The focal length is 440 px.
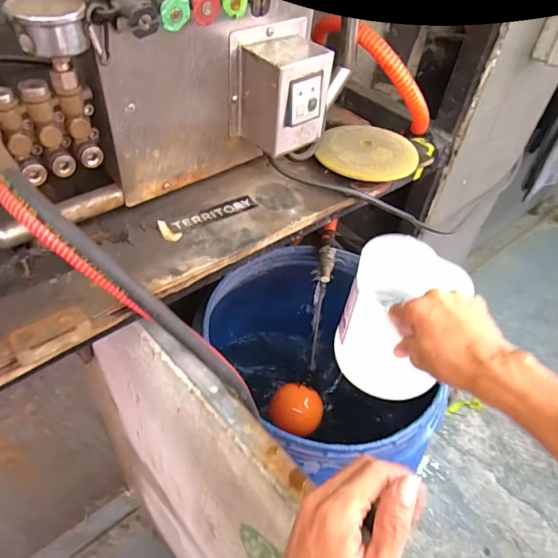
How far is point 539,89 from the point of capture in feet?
2.601

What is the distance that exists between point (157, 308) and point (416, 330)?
251 millimetres

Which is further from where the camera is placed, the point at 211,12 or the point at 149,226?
the point at 149,226

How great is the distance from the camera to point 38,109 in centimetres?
36.2

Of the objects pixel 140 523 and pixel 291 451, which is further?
pixel 140 523

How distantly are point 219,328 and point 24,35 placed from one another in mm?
808

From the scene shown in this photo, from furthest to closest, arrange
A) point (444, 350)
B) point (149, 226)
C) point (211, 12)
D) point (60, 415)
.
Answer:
1. point (60, 415)
2. point (149, 226)
3. point (444, 350)
4. point (211, 12)

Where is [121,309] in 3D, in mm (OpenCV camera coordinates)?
(-143, 27, 399)

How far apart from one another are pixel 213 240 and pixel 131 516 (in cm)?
121.9

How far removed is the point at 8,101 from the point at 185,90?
0.162 m

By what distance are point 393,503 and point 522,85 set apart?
731 millimetres

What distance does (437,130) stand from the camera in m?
0.721

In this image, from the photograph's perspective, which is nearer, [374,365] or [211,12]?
[211,12]

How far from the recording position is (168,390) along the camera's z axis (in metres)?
0.489

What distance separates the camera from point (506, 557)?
1.468 meters

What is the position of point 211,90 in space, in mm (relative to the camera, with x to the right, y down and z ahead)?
(-71, -198, 464)

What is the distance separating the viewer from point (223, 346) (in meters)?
1.080

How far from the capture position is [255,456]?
0.392 metres

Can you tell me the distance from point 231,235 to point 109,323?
0.157 m

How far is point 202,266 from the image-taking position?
1.442 ft

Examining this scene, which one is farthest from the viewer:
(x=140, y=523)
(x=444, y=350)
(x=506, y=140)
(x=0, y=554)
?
(x=140, y=523)

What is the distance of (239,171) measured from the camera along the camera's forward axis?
569 mm

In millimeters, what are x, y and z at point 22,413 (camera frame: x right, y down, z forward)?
(-524, 274, 901)
